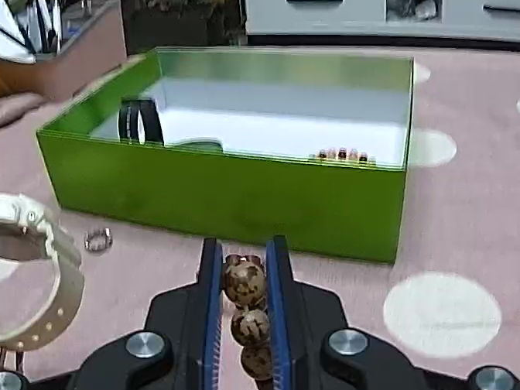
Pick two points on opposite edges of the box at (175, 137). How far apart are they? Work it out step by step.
Real size ≈ 31.1 cm
Opposite edges: (47, 124), (406, 161)
Size in pixels = sqrt((406 - 47)^2 + (161 - 124)^2) = 361 px
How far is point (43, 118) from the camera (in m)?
0.558
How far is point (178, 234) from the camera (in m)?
0.345
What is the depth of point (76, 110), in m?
0.397
